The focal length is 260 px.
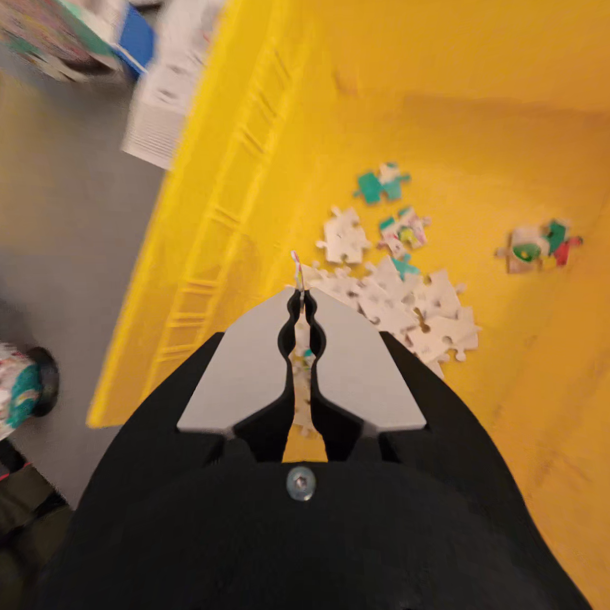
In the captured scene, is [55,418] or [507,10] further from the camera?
[55,418]

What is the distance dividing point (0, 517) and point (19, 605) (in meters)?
0.133

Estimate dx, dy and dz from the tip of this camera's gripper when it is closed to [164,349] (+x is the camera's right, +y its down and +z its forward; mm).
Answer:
(-86, 35, 14)

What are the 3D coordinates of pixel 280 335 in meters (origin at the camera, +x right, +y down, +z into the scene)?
(-0.009, 0.011, 0.095)

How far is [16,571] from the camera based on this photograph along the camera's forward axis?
0.348 metres

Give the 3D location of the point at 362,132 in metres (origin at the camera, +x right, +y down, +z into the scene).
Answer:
(0.043, -0.130, 0.194)

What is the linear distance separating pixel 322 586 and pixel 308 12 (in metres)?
0.242

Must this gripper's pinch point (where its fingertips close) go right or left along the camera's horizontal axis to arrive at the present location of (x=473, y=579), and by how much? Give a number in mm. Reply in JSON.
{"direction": "right", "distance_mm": 27}

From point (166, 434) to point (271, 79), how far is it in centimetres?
18.5

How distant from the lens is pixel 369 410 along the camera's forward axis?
0.068m

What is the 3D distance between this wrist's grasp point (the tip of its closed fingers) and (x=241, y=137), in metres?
0.097

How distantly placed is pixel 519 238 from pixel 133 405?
10.03 inches

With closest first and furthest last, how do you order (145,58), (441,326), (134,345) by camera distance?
(134,345)
(441,326)
(145,58)

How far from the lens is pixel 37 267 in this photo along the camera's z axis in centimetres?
35.1

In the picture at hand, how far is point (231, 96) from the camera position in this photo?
0.134m

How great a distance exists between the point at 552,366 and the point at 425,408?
0.111 meters

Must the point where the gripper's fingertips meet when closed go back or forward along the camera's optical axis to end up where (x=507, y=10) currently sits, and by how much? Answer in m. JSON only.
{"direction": "back", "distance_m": 0.026}

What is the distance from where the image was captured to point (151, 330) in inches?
5.81

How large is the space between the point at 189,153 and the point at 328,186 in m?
0.107

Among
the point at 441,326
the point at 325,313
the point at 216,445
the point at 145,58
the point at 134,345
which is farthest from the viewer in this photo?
the point at 145,58

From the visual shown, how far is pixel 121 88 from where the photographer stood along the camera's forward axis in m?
0.300

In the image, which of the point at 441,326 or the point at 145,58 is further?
the point at 145,58

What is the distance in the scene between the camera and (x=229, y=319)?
0.652 feet

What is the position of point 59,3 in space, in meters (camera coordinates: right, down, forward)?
(-0.202, -0.249, 0.211)

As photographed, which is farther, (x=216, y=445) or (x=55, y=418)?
(x=55, y=418)

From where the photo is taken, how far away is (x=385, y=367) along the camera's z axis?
8.1 centimetres

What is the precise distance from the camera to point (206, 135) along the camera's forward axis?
13.2cm
